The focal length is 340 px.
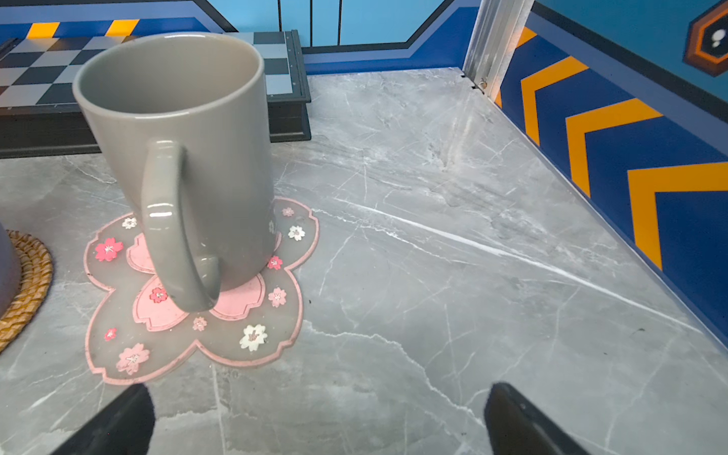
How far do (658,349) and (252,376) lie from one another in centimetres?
22.4

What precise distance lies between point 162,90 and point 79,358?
0.465ft

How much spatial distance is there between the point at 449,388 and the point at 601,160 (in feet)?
0.929

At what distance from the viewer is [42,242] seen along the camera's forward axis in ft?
0.667

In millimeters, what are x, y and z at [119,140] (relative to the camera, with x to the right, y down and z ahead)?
(-95, -32, 120)

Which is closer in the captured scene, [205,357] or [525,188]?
[205,357]

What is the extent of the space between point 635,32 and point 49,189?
1.619ft

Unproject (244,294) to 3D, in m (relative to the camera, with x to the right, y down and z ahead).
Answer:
(-0.074, 0.038, 0.203)

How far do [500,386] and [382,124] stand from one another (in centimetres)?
27.8

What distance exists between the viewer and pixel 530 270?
24.4cm

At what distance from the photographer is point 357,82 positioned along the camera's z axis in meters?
0.392

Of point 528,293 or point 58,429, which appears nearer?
point 58,429

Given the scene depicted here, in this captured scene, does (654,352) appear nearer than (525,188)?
Yes

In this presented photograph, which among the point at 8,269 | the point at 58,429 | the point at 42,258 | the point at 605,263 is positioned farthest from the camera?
the point at 605,263

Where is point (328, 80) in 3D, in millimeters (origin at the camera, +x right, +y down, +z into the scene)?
(-44, -163, 391)

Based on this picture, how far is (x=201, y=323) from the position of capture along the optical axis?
0.187 metres

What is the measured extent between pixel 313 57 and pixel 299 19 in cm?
4.6

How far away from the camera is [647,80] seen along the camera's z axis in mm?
309

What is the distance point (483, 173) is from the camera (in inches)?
12.06

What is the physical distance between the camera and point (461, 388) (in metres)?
0.189

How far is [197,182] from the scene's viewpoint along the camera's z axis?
13.8cm

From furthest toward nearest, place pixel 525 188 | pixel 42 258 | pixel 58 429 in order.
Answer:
pixel 525 188 > pixel 42 258 > pixel 58 429

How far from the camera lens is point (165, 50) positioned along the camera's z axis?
16.3 centimetres
